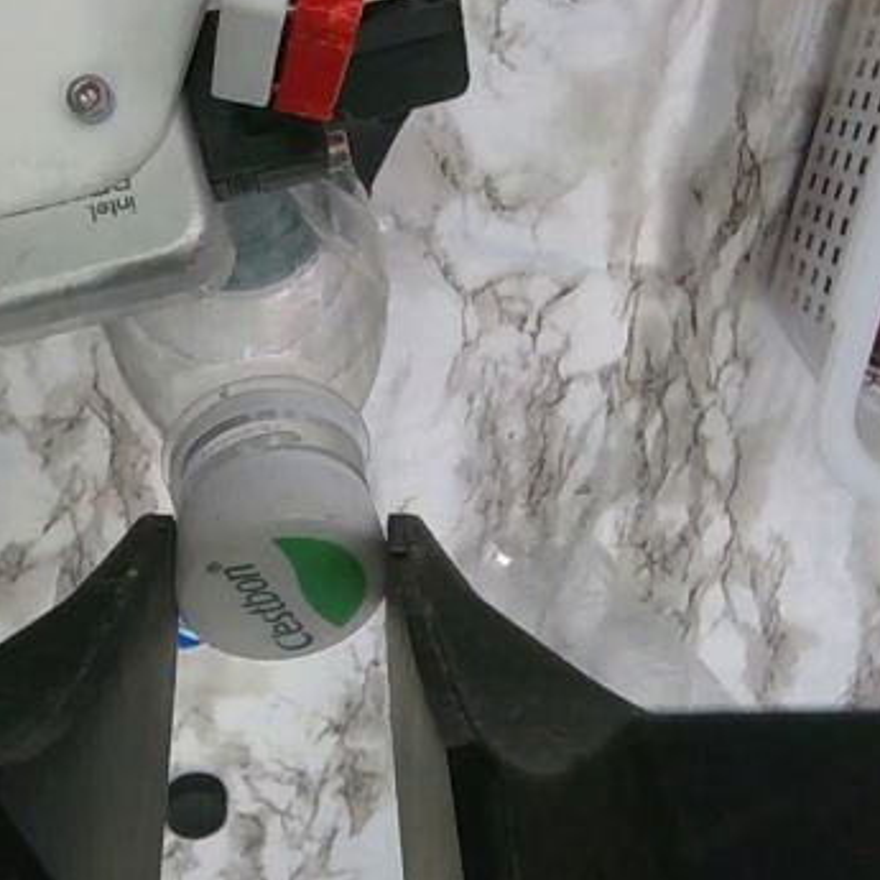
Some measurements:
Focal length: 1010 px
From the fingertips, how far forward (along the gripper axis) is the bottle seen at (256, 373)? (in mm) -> ~26 millimeters
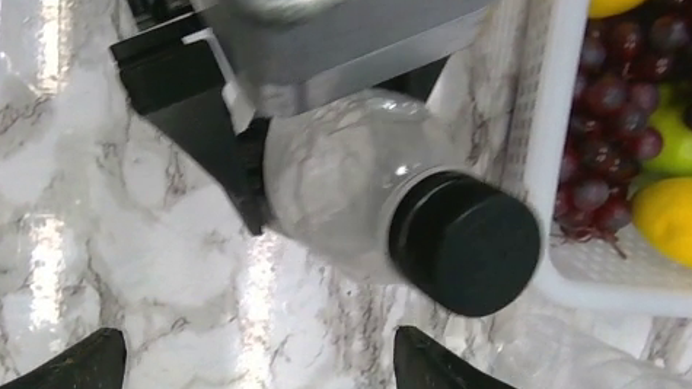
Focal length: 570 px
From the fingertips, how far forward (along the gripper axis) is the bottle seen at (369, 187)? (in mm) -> ~30 millimeters
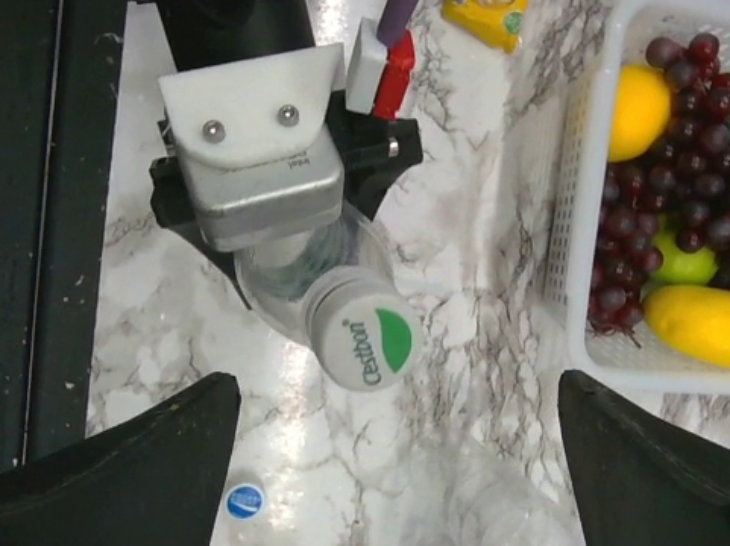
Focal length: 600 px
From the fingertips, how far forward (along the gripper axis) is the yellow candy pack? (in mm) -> ~356 millimeters
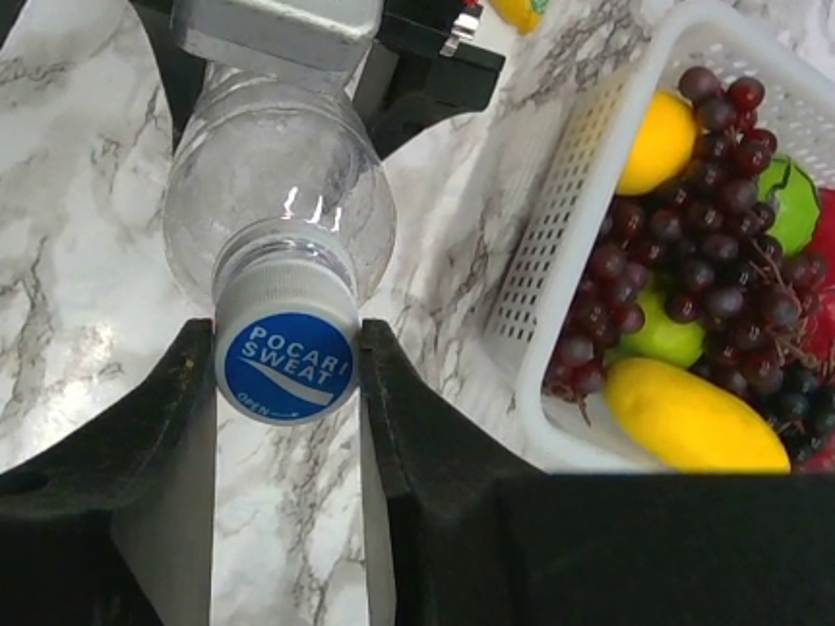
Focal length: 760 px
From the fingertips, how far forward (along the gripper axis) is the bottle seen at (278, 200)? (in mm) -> ~30 millimeters
